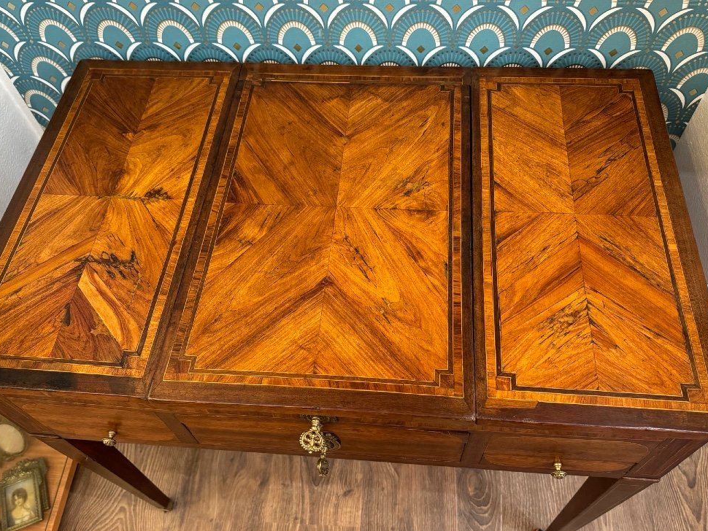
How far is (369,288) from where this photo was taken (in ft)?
2.98

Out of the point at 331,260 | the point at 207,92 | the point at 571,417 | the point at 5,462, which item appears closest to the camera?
the point at 571,417

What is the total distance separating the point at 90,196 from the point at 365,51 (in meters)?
0.58

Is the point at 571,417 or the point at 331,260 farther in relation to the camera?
the point at 331,260

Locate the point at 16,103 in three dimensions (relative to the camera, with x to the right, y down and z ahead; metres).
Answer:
(-0.76, -0.36, 1.34)

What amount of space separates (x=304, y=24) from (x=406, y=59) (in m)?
0.21

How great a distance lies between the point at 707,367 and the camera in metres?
0.82

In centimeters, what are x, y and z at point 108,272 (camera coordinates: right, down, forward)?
(-39, 1, 95)

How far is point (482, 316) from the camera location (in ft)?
2.85

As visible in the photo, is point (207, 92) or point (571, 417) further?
point (207, 92)

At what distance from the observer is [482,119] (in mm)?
1072

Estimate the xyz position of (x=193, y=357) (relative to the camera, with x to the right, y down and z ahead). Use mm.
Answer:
(-234, 135, 865)

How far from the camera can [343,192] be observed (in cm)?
101

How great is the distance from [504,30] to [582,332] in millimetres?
589

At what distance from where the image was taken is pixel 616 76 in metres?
1.11

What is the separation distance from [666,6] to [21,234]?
3.82 ft

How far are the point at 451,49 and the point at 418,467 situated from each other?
3.32 ft

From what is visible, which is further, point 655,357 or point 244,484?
point 244,484

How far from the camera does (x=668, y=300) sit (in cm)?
87

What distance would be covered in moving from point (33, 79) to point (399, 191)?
868mm

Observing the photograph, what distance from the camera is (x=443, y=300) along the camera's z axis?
0.89 metres

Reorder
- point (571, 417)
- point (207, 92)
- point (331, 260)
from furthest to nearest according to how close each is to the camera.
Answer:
point (207, 92) > point (331, 260) > point (571, 417)

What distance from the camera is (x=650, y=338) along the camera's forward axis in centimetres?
84
